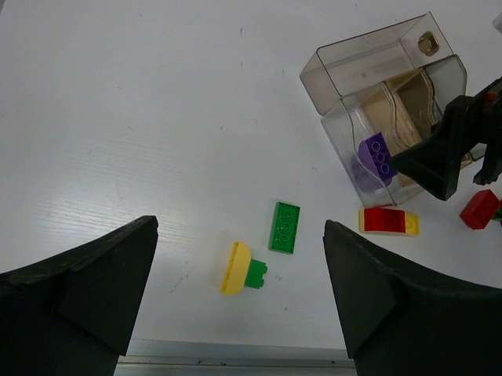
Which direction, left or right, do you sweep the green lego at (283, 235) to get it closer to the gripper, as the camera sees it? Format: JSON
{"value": "left"}

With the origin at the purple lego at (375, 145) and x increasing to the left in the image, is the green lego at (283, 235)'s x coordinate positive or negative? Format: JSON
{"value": "positive"}

